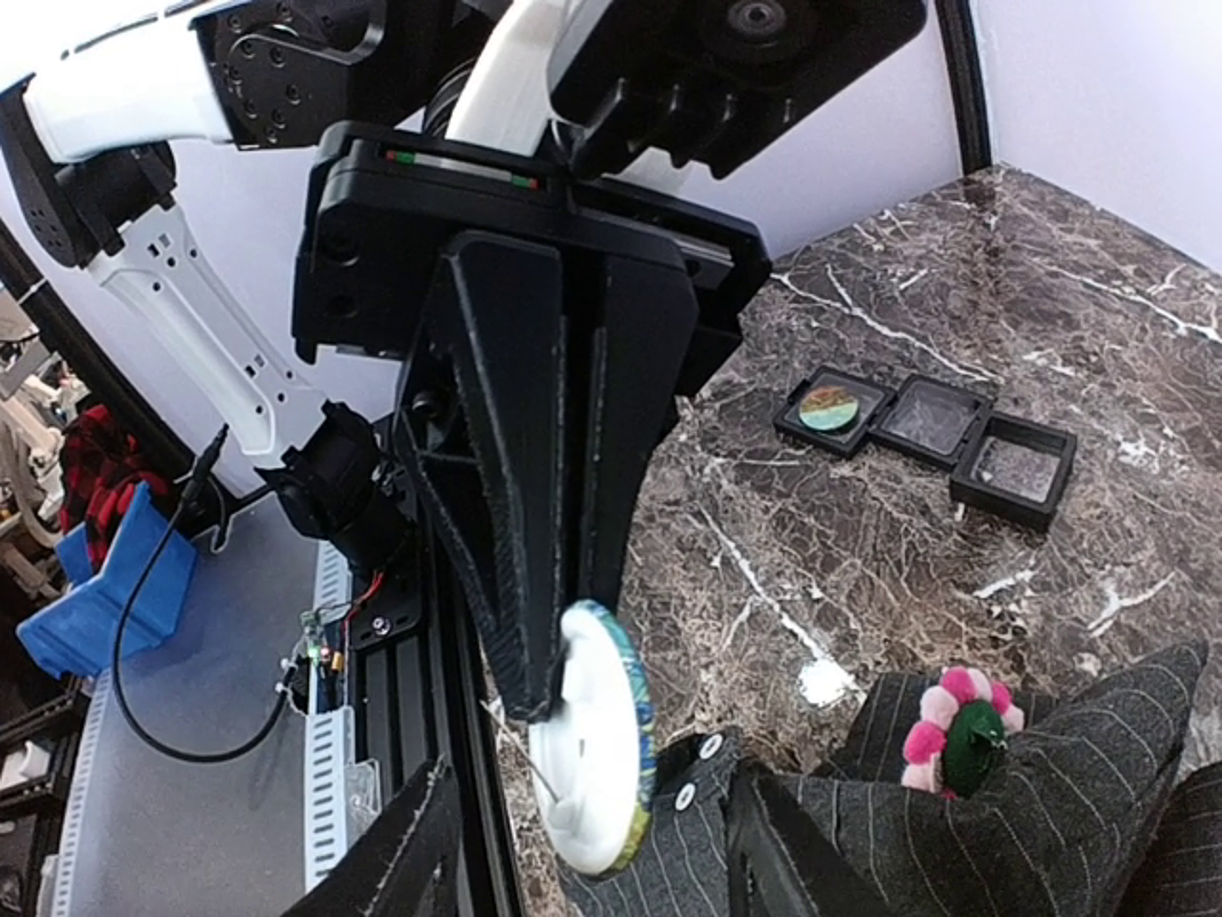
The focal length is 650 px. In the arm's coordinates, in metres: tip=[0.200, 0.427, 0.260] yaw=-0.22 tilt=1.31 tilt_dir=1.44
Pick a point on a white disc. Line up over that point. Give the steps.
White disc: at (596, 765)
Spot straight below the gripper: (595, 791)
Offset right in the image ≈ 0.004 m
Offset up in the image ≈ 0.000 m
Image right, in the arm's axes = (cos(yaw), sin(yaw)) = (cos(-0.22), sin(-0.22)) = (0.976, -0.218)
Image up, in the arm's axes = (-sin(yaw), cos(yaw)) = (0.218, 0.976)
Move = offset right × image right + offset up × image up = 0.004 × (0.976, -0.218) + 0.000 × (0.218, 0.976) = (0.004, -0.001) m
Target = tip + move = (0.200, 0.427) + (0.004, -0.001) = (0.204, 0.426) m
Distance to move = √(0.004² + (-0.001)²) = 0.004 m
Lined up before moving (within 0.02 m)? 0.004 < 0.02, so yes
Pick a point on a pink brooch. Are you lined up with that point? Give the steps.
Pink brooch: at (965, 736)
Spot straight below the gripper: (595, 791)
Offset right in the image ≈ 0.091 m
Offset up in the image ≈ 0.045 m
Image right, in the arm's axes = (cos(yaw), sin(yaw)) = (cos(-0.22), sin(-0.22)) = (0.976, -0.218)
Image up, in the arm's axes = (-sin(yaw), cos(yaw)) = (0.218, 0.976)
Move = offset right × image right + offset up × image up = 0.091 × (0.976, -0.218) + 0.045 × (0.218, 0.976) = (0.099, 0.024) m
Target = tip + move = (0.200, 0.427) + (0.099, 0.024) = (0.299, 0.451) m
Distance to move = √(0.099² + 0.024²) = 0.102 m
Lined up (within 0.02 m)? 0.102 ≥ 0.02, so no
